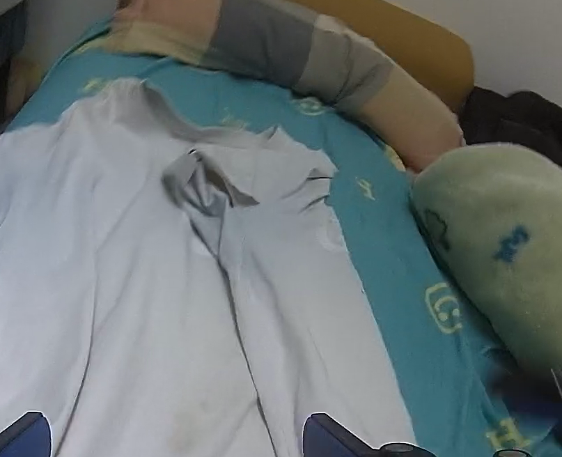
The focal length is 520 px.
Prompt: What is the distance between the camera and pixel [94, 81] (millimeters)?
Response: 647 millimeters

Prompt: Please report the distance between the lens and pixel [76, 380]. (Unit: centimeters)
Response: 29 centimeters

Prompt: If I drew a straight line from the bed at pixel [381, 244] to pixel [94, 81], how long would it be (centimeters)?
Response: 43 centimeters

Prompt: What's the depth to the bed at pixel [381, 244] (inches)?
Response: 25 inches

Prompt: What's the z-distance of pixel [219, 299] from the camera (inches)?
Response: 17 inches

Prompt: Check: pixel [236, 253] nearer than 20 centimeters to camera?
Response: no

